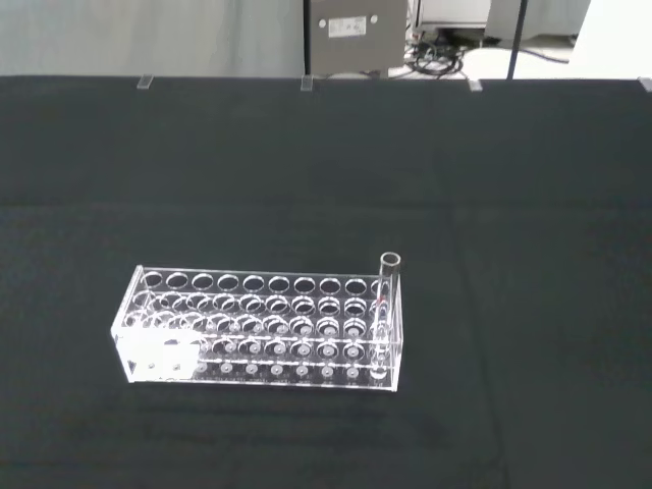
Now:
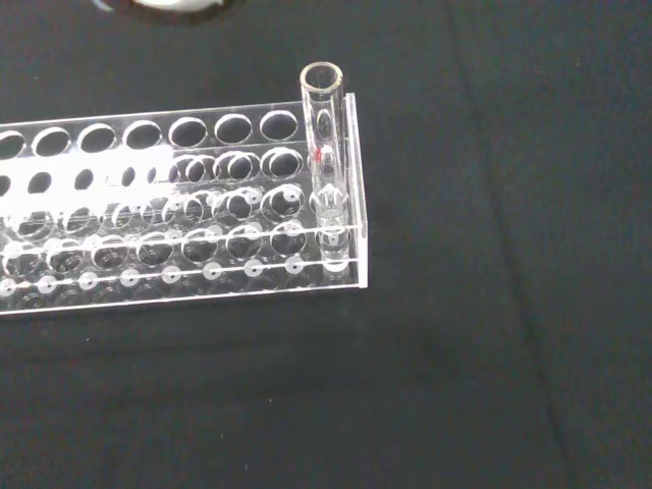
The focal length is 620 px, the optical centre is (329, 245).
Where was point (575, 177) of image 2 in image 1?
[530, 341]
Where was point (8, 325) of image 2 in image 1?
[173, 389]
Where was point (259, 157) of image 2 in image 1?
[341, 303]
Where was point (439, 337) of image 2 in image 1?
[440, 424]
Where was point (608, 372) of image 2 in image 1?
[544, 455]
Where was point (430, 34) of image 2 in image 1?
[444, 248]
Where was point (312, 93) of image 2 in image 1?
[384, 266]
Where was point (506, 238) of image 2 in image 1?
[485, 371]
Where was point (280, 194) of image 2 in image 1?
[349, 326]
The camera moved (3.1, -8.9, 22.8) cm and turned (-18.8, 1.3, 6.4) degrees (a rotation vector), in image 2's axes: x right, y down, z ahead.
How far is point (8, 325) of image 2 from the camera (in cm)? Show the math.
In image 1: (173, 389)
Lens distortion: small
With the camera's turn undone = (173, 389) rotated by (18.8, -1.3, -6.4) degrees = (167, 200)
Parallax in x = 167 - 8 = 159 px
Pixels from centre = 167 - 329 = -162 px
Depth = (focal length * move right - pixels from centre * move ahead) / parallax = (620 * 3.1 - (-162) * 22.8) / 159 = (1922 - (-3693.6)) / 159 = 5615.6 / 159 = 35.3 cm
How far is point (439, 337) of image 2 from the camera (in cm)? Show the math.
In image 1: (440, 424)
Lens distortion: small
With the camera's turn undone = (440, 424) rotated by (18.8, -1.3, -6.4) degrees = (429, 204)
Parallax in y = 204 - 337 = -133 px
Pixels from centre = 204 - 245 = -41 px
Depth = (focal length * move down - pixels from centre * move ahead) / parallax = (620 * (-8.9) - (-41) * 22.8) / (-133) = (-5518 - (-934.8)) / (-133) = -4583.2 / (-133) = 34.5 cm
